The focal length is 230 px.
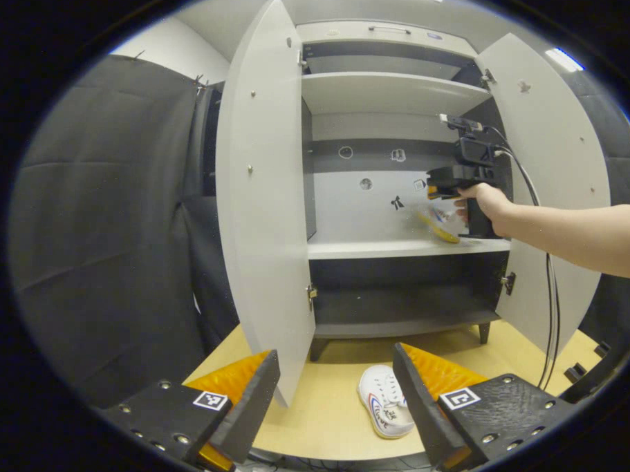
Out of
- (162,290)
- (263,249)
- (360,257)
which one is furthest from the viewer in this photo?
(162,290)

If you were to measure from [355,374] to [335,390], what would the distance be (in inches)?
2.67

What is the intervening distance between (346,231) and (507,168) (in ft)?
1.63

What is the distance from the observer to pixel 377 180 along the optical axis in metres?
0.61

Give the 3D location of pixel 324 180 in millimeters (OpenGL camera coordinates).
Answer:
(27, 185, -630)

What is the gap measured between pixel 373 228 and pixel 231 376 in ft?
1.97

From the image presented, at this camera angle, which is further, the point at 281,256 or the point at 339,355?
the point at 339,355

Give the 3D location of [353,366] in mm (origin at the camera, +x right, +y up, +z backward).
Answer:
(86, -354, -436)

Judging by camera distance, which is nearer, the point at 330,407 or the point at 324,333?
the point at 330,407

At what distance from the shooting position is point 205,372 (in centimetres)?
42.2

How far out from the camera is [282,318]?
283 mm

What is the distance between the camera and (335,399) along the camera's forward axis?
333 mm

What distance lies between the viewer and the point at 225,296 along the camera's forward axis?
2.648 ft

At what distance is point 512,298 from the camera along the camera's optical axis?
0.33 meters

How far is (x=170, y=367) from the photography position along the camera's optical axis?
68.7cm

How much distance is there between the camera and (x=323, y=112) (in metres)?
0.57

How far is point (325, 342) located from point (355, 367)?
123 millimetres
